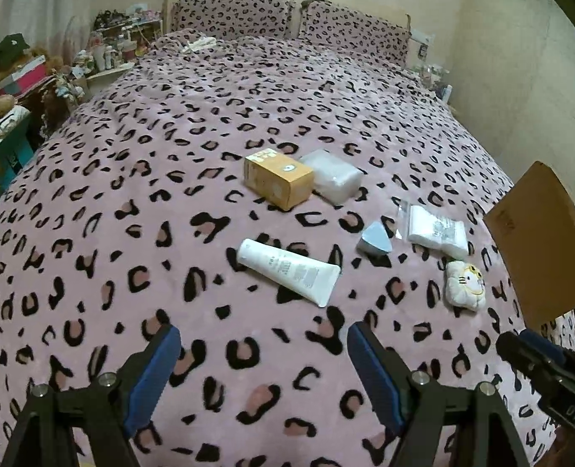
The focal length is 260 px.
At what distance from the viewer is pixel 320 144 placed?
1.468 feet

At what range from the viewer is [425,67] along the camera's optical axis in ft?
4.723

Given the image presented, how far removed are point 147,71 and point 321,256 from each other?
954 millimetres

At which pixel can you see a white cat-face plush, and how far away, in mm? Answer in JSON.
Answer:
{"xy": [465, 284], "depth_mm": 269}

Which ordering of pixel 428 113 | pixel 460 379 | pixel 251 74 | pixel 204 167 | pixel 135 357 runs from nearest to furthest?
pixel 135 357 < pixel 460 379 < pixel 204 167 < pixel 251 74 < pixel 428 113

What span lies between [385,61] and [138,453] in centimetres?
173.6

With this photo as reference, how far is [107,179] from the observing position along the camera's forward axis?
0.325m

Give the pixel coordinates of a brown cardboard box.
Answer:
(540, 244)

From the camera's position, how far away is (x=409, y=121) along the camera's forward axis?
2.066 feet

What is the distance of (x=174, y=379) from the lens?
19.6 cm

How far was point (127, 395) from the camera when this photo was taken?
0.056m

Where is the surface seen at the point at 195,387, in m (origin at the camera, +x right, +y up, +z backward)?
(-0.083, -0.142, -0.196)

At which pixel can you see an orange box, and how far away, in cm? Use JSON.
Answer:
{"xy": [278, 180], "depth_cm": 30.6}

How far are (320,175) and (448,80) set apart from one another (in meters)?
1.941

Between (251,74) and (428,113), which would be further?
(428,113)

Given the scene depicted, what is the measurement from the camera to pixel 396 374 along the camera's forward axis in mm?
74

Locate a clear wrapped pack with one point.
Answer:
(332, 176)

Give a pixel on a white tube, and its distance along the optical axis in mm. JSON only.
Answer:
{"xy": [288, 270], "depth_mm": 258}

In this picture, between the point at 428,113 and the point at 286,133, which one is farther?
the point at 428,113

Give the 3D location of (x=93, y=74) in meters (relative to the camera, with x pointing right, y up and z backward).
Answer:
(-1.187, 1.071, -1.061)

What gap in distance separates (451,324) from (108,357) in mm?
399

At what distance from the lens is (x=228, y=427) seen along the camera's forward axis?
7.04 inches
